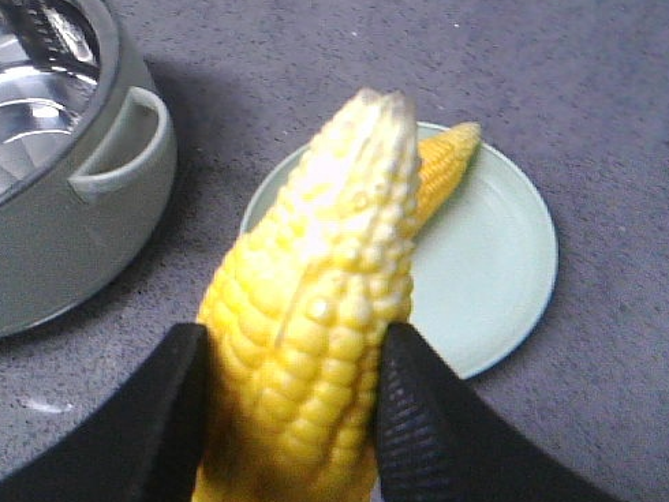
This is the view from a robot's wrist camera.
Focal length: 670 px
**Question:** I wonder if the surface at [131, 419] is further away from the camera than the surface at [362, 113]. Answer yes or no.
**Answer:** no

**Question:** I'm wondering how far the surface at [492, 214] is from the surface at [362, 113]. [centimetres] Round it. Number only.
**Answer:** 35

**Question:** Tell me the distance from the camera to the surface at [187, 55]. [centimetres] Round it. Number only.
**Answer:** 58

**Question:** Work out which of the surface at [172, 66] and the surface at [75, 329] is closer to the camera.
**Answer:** surface at [75, 329]

